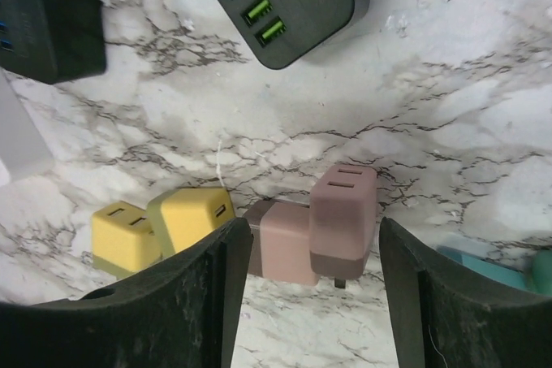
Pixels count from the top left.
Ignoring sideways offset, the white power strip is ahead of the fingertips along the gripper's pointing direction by 8.4 cm.
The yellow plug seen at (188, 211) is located 9.1 cm from the end effector's fingertips.
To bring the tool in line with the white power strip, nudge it left.
